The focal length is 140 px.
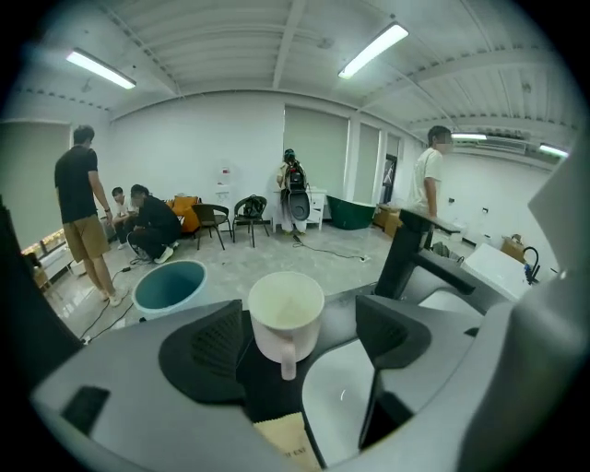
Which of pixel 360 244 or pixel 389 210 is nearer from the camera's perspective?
pixel 360 244

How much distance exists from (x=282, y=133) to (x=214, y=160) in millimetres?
1301

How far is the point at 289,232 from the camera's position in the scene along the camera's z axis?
7.673 feet

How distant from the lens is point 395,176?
3281 millimetres

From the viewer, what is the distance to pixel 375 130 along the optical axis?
2.639 meters

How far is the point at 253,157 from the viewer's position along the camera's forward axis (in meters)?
2.199

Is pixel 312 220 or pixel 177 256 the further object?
pixel 312 220

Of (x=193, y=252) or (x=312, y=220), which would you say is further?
(x=312, y=220)

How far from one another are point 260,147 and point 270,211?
118.6 centimetres

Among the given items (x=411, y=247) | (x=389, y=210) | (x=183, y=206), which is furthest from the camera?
(x=389, y=210)

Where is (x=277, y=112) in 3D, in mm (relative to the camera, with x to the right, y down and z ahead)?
(-364, -2198, 2010)

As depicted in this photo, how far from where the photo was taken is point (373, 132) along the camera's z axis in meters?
2.646

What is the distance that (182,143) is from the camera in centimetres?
170.4

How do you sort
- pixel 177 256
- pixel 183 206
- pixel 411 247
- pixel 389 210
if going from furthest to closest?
pixel 389 210, pixel 183 206, pixel 177 256, pixel 411 247

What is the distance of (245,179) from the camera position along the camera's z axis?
7.512ft

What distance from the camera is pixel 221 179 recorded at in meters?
2.011

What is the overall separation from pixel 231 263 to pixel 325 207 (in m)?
2.132

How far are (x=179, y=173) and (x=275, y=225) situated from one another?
1.948m

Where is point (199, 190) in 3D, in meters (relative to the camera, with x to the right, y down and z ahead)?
(-1.712, -0.770, 2.089)

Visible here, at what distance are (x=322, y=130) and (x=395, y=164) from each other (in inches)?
93.70

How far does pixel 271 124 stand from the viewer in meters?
2.081

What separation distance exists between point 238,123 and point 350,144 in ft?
7.530

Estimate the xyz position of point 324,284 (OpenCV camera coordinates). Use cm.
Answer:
(27.2, 49.5, 131.0)
